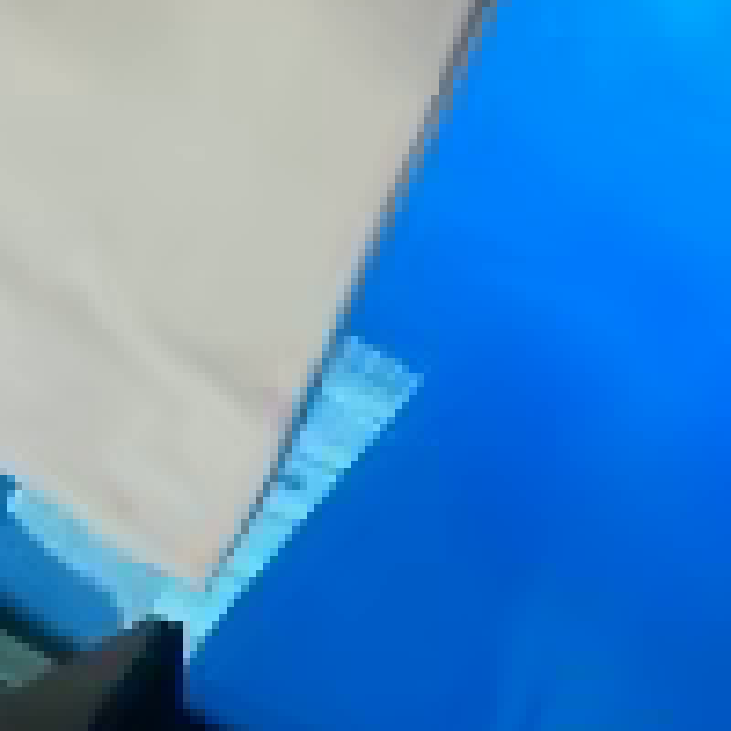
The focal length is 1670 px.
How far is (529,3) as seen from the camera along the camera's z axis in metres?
0.20

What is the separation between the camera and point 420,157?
224 mm

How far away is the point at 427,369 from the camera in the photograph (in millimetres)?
250

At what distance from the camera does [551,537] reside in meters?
0.26

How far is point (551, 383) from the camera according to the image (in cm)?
24.3

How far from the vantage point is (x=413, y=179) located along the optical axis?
22.7cm

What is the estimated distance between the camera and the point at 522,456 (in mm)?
255

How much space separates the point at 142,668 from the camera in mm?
150
